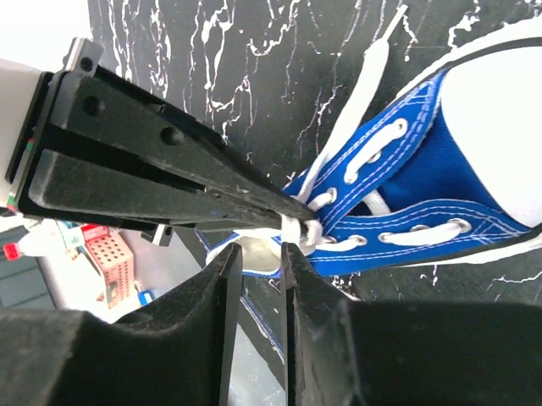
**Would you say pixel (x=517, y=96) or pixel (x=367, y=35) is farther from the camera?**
Pixel (x=367, y=35)

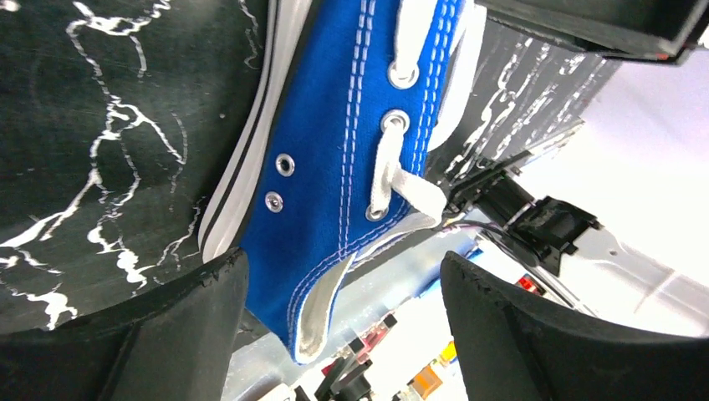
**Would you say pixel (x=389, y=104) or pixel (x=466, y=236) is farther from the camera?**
Pixel (x=466, y=236)

